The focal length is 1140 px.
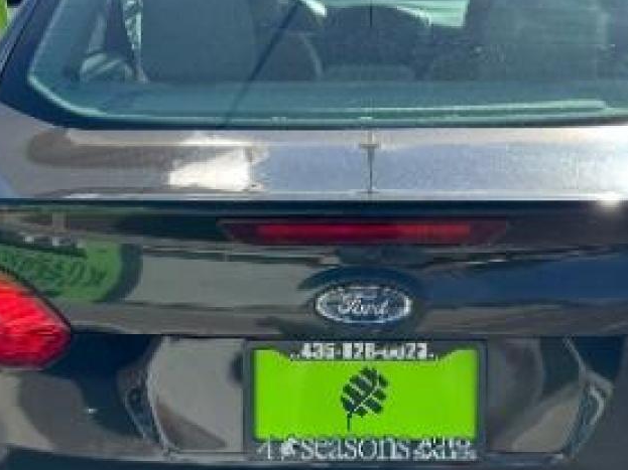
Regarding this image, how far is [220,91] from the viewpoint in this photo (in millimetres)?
2247

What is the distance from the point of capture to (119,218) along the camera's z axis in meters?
1.73

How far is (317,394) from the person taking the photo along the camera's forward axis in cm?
172

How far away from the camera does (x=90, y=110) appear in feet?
7.02

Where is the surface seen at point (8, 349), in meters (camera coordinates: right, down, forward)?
(-0.48, 0.18, 1.79)

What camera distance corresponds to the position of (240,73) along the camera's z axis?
2.33m

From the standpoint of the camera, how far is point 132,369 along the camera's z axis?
1.76 m

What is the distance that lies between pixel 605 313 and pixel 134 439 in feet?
2.47

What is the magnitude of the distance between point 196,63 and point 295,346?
0.90 meters

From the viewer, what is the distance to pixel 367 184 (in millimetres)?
1738

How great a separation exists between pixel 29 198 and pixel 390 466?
0.70 metres

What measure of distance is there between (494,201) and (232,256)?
0.40 m

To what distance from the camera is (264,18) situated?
8.36ft

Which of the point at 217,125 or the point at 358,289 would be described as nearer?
the point at 358,289

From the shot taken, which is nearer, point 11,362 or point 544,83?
point 11,362

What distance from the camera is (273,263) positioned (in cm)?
167

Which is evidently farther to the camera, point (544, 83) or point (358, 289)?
point (544, 83)

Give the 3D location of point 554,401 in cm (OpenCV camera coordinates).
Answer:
(37, 25, 171)

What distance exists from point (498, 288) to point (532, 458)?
0.94 ft

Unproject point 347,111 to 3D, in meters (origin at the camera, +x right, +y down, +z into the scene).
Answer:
(0.06, -0.23, 2.09)

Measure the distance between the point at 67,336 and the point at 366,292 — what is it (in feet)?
1.55
